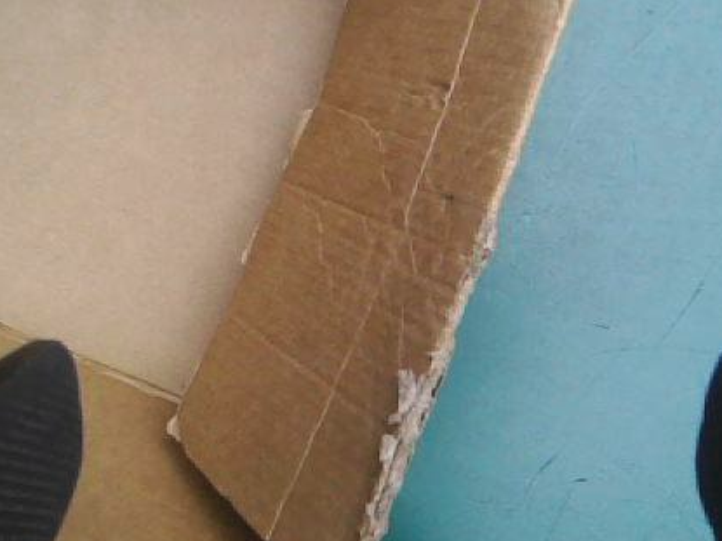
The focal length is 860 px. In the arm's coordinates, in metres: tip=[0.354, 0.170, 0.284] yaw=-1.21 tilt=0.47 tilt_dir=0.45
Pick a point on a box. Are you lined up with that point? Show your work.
Box: pixel (185, 117)
Where the gripper would land: (408, 320)
Gap right in the picture ≈ -0.086 m
Gap up in the picture ≈ 0.076 m
Picture right, in the arm's axes = (cos(yaw), sin(yaw)) = (cos(-1.21), sin(-1.21)) = (0.353, -0.936)
Picture up, in the arm's axes = (-sin(yaw), cos(yaw)) = (0.936, 0.353)
Move = gap right · picture right + gap up · picture up = -0.086 · (0.353, -0.936) + 0.076 · (0.936, 0.353) = (0.041, 0.107) m
Target = tip + move = (0.354, 0.170) + (0.041, 0.107) = (0.395, 0.277) m
Distance to move = √(0.041² + 0.107²) = 0.115 m
Lined up (within 0.02 m)? 0.115 ≥ 0.02, so no
